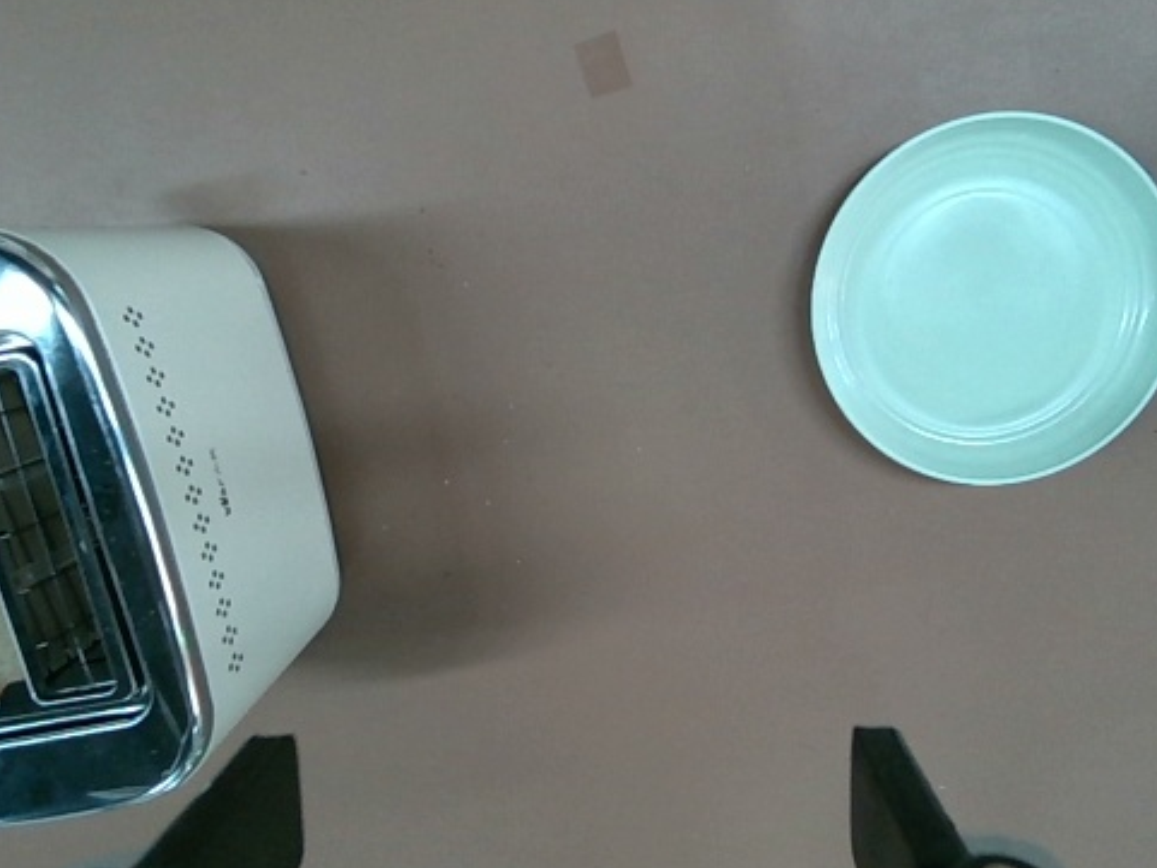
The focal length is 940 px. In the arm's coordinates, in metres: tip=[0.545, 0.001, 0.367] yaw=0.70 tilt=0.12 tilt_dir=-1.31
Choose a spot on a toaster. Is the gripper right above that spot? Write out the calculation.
Toaster: pixel (92, 537)
Where the gripper would land: (655, 379)
Offset right in the picture ≈ -0.218 m
Offset up in the picture ≈ -0.028 m
Picture right, in the arm's axes = (cos(yaw), sin(yaw)) = (cos(0.70), sin(0.70)) = (0.765, 0.644)
Picture up, in the arm's axes = (-sin(yaw), cos(yaw)) = (-0.644, 0.765)
Move = offset right × picture right + offset up × picture up = -0.218 × (0.765, 0.644) + (-0.028) × (-0.644, 0.765) = (-0.149, -0.162) m
Goal = tip + move = (0.545, 0.001) + (-0.149, -0.162) = (0.396, -0.161) m
Length of the move = √((-0.149)² + (-0.162)²) = 0.220 m
Lined up (within 0.02 m)? 0.220 ≥ 0.02, so no
